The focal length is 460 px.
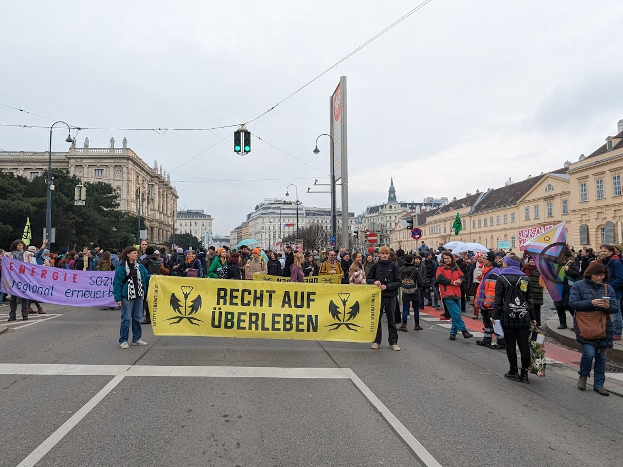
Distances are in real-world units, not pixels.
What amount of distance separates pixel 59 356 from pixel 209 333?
95.0 inches

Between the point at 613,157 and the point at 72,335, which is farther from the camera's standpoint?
the point at 613,157

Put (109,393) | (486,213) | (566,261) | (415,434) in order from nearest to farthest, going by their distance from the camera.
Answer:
(415,434)
(109,393)
(566,261)
(486,213)

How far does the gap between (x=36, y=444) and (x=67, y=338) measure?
5428mm

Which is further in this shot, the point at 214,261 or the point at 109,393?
the point at 214,261

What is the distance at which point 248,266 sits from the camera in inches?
516

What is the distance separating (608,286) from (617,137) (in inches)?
2027

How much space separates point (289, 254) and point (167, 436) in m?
11.5

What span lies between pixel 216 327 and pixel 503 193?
79.0m

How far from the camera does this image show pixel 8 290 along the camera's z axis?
11.2 m

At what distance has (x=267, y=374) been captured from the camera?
20.4 ft

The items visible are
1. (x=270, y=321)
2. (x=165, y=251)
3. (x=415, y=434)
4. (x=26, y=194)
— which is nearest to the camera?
(x=415, y=434)

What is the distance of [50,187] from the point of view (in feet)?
102

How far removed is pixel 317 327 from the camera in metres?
8.09

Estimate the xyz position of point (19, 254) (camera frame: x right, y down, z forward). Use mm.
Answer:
(-8607, 637, 12756)

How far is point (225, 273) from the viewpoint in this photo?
39.2 ft

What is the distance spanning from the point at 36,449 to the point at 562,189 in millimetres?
66712

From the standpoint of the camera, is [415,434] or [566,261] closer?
[415,434]

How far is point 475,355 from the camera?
8258 mm

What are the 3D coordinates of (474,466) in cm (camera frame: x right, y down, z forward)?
(124, 180, 368)

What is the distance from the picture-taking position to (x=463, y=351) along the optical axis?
27.8ft

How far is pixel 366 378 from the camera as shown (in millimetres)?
6169

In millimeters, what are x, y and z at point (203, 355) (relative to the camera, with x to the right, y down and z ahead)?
(-1755, 1973, 7259)
